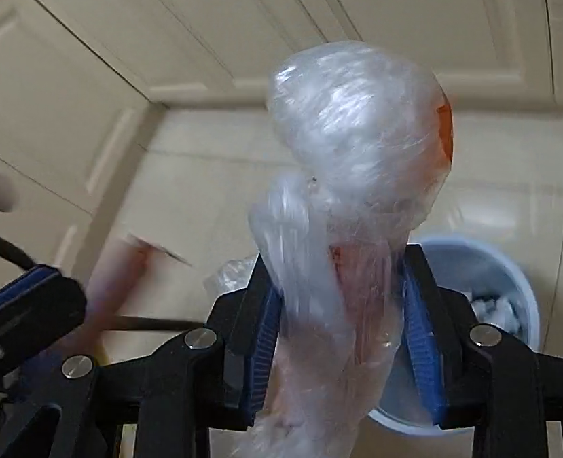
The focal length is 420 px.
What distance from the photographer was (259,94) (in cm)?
104.5

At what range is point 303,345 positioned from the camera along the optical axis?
4.62 inches

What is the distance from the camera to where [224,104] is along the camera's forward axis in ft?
3.890

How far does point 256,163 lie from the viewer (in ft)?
3.563

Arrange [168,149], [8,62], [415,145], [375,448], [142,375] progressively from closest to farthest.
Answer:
[142,375], [415,145], [375,448], [8,62], [168,149]

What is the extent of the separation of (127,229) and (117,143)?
28.1 centimetres

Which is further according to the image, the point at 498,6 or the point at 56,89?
the point at 56,89

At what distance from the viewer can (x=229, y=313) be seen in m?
0.098

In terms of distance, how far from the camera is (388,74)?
4.36 inches

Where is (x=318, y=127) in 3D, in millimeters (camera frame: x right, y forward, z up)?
(10, 114, 28)

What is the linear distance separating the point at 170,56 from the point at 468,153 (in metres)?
0.771

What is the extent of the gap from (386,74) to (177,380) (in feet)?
0.312

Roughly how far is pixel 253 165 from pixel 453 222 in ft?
1.788

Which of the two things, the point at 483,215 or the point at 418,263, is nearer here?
the point at 418,263

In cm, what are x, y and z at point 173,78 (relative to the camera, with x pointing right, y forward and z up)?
(-32.0, 112.7, 41.9)

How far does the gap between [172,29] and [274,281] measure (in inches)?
36.49

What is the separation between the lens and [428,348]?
8.0 cm

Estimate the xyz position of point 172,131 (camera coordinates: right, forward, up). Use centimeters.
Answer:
(-36.7, 133.4, 31.0)

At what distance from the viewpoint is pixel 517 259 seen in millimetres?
667

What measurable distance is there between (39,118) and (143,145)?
40.2 centimetres

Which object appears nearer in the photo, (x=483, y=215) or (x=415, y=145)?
(x=415, y=145)

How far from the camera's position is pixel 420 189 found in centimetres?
11.0

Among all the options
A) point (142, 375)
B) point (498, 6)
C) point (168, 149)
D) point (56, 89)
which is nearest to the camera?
point (142, 375)
